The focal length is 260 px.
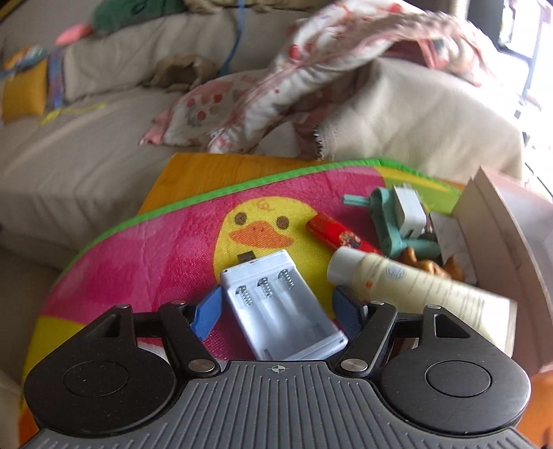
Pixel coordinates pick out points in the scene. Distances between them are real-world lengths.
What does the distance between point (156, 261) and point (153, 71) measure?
0.89 meters

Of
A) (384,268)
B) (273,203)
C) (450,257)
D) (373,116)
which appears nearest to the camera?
(384,268)

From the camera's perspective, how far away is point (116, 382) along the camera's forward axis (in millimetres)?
47

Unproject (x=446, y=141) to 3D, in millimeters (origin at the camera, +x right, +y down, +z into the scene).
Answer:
(218, -111, 268)

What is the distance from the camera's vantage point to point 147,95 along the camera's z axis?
62.6cm

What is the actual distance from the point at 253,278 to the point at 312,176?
144mm

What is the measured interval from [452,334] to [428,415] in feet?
0.13

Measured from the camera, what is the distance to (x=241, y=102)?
0.31 m

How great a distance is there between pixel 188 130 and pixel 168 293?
0.39 m

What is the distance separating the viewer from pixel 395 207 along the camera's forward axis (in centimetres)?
19.8

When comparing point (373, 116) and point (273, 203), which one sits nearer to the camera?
point (273, 203)

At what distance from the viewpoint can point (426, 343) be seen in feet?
0.20

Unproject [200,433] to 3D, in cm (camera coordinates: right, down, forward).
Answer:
(-1.5, 4.0, 3.7)

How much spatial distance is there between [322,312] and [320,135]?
0.19 metres

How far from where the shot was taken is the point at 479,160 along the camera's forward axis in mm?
273

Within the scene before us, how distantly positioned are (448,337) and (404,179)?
0.804ft

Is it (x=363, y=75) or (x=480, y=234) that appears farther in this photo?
(x=363, y=75)

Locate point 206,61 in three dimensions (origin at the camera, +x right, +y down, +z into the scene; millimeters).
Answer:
(-197, -464, 595)

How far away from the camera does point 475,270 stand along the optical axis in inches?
7.11

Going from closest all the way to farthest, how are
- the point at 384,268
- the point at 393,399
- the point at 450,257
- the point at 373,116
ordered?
1. the point at 393,399
2. the point at 384,268
3. the point at 450,257
4. the point at 373,116

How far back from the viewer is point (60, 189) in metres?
0.38

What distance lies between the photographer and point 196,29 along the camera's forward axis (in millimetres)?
644

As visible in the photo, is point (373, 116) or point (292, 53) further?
point (292, 53)
